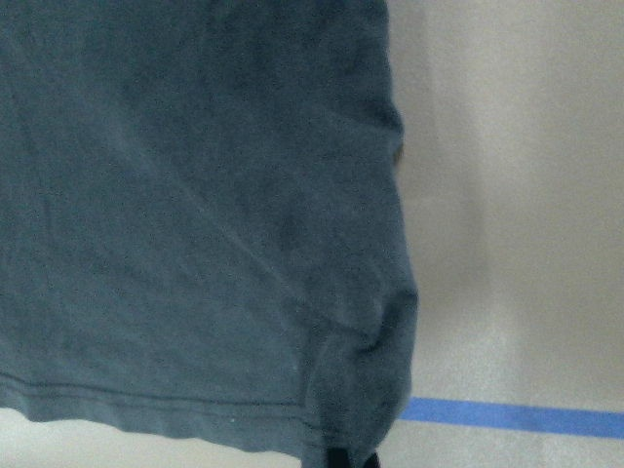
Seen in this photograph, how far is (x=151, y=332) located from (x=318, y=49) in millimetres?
140

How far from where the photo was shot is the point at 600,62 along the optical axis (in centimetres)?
12.9

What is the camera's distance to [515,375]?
0.16 m

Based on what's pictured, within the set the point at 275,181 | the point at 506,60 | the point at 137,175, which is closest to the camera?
the point at 506,60

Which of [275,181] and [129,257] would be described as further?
[129,257]

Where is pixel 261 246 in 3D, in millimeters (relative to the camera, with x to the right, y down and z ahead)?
(-19, 5, 168)

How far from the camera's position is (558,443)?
6.29 inches

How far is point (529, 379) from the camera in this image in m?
0.16

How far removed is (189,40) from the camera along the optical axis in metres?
0.16

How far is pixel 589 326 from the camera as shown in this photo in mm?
147

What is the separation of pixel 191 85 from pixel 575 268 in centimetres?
14.5

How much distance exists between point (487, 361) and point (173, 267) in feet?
0.42

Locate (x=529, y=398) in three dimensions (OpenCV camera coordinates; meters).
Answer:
(0.077, 0.059, 0.159)

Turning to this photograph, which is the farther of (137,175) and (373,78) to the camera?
(137,175)

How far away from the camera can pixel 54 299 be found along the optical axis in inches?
8.37

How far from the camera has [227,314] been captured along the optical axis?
0.19m

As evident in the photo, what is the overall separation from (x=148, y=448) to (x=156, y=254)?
106mm
